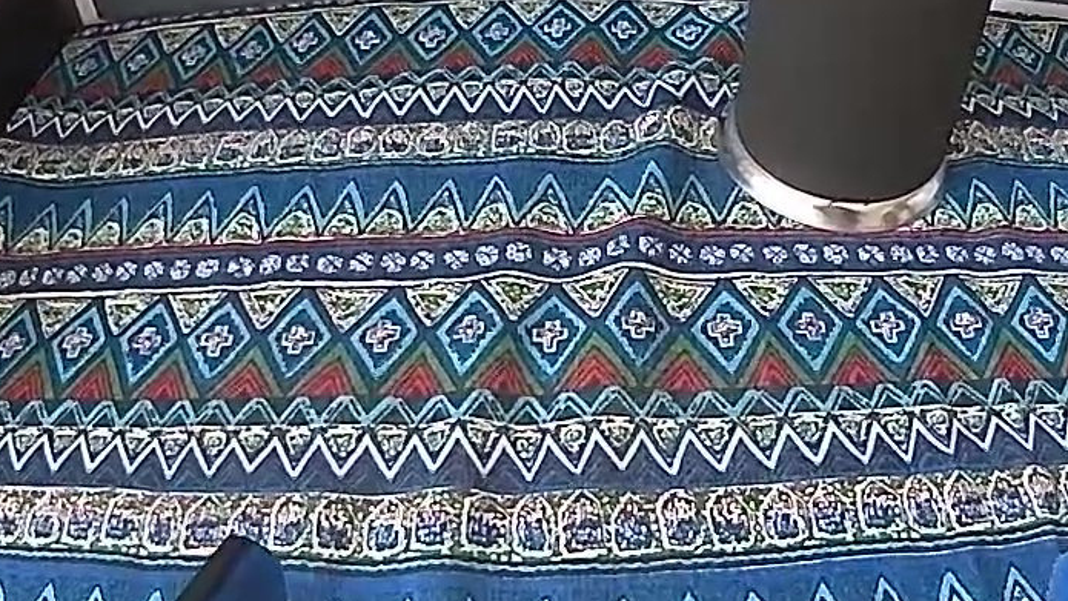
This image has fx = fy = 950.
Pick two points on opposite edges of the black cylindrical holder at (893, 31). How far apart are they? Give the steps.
Actual size ≈ 10.1 cm
Endpoints: (750, 2), (978, 49)
Apparent size = √((978 − 750)² + (49 − 2)²) = 233 px
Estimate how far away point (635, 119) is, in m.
0.483
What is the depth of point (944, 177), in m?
0.473
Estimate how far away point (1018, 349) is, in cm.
40.3
